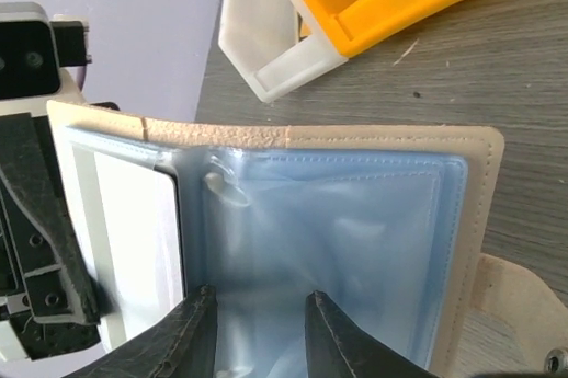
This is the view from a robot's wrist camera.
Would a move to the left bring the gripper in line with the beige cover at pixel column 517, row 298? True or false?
false
